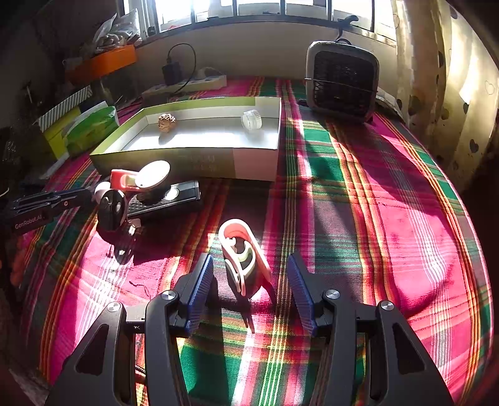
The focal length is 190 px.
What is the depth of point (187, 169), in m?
0.180
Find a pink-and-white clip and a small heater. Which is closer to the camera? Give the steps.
Pink-and-white clip: at (234, 227), depth ≈ 12.9 cm
Small heater: at (342, 72), depth ≈ 20.8 cm
Comparison: 12.9 < 20.8
Answer: pink-and-white clip
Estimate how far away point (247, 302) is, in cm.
11.1
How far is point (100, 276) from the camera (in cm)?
12.1
